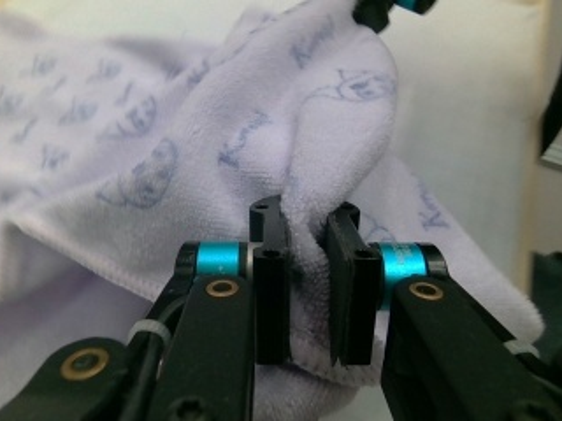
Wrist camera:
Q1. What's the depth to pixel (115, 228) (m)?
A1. about 0.141 metres

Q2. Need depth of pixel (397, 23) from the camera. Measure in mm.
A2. about 384 millimetres

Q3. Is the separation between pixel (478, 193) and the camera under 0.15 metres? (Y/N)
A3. N

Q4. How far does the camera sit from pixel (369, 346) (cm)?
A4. about 8.1 centimetres

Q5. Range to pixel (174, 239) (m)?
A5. about 0.127 metres

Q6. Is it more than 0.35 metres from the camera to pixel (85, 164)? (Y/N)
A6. N

